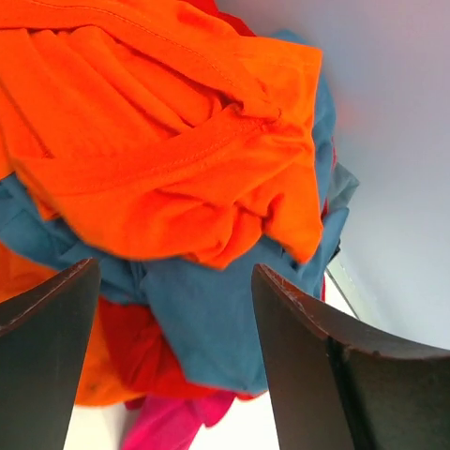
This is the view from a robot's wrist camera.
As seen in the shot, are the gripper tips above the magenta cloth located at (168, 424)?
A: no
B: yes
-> B
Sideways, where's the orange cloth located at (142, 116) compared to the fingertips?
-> Left 19 mm
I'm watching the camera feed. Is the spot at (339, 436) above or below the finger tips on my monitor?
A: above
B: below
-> B
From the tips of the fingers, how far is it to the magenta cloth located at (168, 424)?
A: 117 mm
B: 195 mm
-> B
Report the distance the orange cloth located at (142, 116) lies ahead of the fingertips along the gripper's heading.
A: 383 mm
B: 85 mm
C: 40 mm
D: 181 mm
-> B
